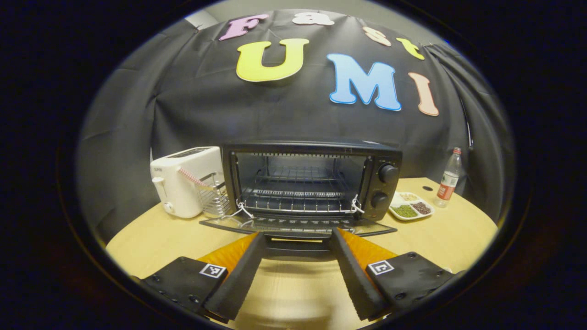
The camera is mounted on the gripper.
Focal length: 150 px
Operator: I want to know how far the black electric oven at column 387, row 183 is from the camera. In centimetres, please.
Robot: Its depth is about 25.1 cm.
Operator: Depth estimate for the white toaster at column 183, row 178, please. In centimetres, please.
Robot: 27.9 cm from the camera.
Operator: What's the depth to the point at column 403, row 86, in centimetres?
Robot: Maybe 47.8 cm.
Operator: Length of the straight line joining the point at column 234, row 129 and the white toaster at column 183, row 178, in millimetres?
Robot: About 358 mm.
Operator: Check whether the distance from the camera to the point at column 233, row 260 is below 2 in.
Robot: No
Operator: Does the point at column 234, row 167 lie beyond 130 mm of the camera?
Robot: Yes
